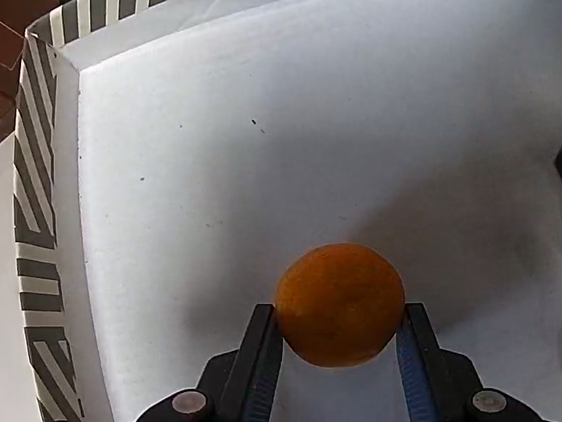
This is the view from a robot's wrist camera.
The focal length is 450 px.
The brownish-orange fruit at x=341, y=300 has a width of 3.2 centimeters.
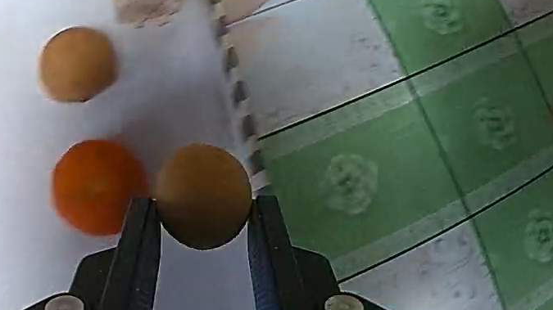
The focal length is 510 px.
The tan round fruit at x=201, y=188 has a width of 2.3 centimeters.
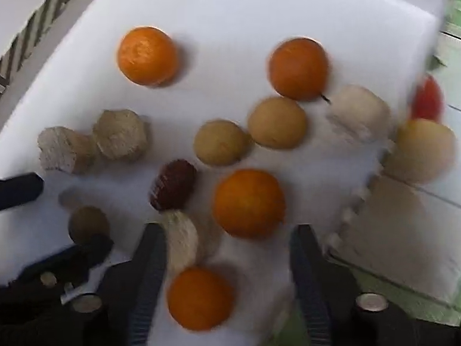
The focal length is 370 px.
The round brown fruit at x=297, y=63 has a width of 2.9 centimeters.
